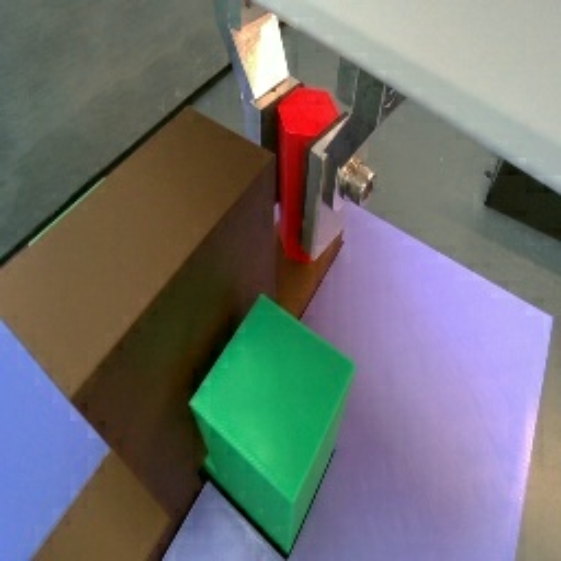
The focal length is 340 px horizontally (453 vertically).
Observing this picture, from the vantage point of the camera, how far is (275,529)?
0.100 meters

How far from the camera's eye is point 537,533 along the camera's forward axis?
6.40 inches

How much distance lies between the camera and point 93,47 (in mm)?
283

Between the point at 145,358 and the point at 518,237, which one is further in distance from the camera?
the point at 518,237

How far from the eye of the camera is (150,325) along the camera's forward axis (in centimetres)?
6.8

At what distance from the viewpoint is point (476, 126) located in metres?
0.059

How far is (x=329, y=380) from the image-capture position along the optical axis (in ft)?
0.275

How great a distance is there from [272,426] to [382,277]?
0.108 metres

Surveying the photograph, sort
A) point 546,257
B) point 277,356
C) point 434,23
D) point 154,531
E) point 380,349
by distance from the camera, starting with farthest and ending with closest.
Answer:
point 546,257
point 380,349
point 154,531
point 277,356
point 434,23

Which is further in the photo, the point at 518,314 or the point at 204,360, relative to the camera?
the point at 518,314

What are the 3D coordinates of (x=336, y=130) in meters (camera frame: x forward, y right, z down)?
(0.121, 0.022, -0.041)

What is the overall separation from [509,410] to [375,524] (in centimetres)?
6.7

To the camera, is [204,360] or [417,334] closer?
[204,360]

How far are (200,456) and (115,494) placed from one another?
0.030 meters

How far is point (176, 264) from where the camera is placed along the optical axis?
70 mm

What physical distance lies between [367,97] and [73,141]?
0.261 metres

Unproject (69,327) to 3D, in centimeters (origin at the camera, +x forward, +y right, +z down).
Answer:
(6.3, -3.8, 0.6)

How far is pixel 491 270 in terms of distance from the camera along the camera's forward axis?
0.239 metres

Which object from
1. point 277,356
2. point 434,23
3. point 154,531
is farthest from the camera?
point 154,531

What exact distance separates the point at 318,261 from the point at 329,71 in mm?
270

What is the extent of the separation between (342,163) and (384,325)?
0.222 ft

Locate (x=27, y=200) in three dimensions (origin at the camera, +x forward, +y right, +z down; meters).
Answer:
(0.251, -0.182, -0.046)

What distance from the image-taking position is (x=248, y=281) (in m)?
0.098
